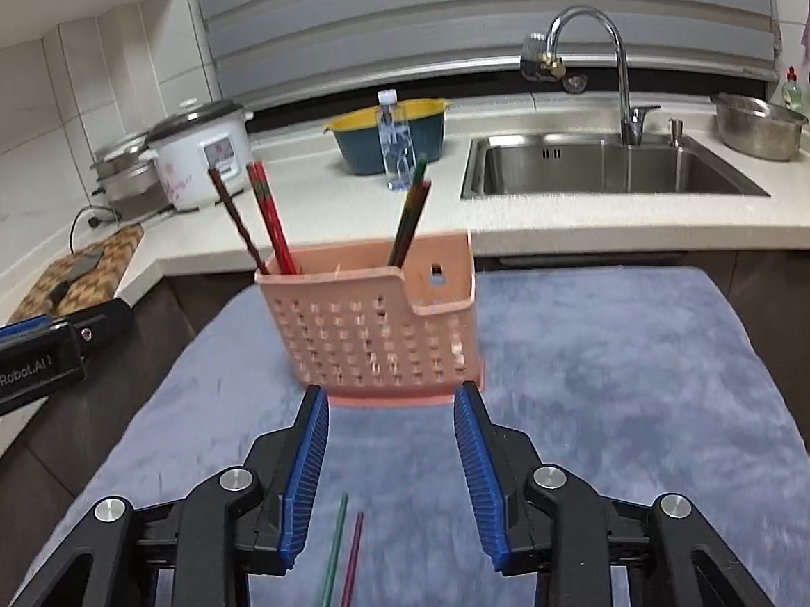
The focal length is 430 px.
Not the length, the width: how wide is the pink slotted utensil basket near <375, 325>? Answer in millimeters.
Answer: 179
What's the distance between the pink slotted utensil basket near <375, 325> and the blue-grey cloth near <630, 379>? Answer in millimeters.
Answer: 243
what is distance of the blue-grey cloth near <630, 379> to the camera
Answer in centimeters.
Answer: 35.1
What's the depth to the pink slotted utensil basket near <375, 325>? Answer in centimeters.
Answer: 36.0
